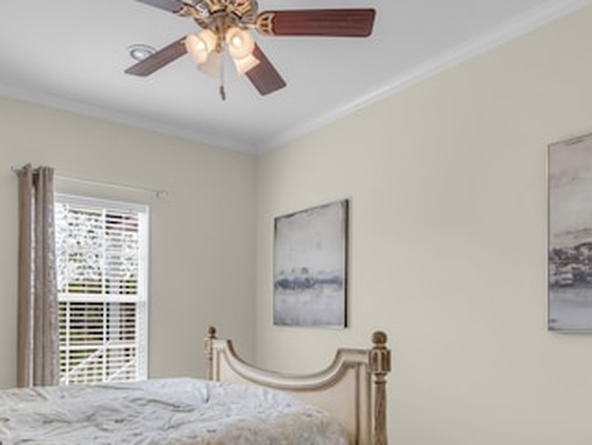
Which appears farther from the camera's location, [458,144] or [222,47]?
[458,144]

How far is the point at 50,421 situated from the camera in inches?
79.9

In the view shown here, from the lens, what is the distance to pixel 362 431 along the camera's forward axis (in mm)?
2344

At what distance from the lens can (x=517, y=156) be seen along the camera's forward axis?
305 cm

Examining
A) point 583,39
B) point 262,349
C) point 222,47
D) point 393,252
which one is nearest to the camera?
point 222,47

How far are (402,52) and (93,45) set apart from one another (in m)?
1.80

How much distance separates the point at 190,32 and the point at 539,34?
183 centimetres

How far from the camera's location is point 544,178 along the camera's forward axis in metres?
2.90

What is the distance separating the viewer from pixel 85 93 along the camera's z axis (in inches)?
148

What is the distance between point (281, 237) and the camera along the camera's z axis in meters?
4.53

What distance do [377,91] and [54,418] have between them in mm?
2923

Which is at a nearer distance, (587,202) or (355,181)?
(587,202)

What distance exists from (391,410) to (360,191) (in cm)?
155

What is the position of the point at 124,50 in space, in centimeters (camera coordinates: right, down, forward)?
(-102, -97, 322)

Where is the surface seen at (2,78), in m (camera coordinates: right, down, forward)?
(-1.93, -0.92, 3.50)

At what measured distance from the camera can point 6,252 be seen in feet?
11.3

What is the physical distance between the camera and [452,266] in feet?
10.7

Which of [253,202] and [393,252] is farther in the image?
[253,202]

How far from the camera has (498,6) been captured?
300 centimetres

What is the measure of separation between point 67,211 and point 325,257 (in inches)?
77.3

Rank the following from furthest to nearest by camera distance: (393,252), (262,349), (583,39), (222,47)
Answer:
(262,349)
(393,252)
(583,39)
(222,47)

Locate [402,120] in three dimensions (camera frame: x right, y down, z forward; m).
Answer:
(0.68, -0.62, 3.71)

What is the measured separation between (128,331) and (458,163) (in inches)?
104
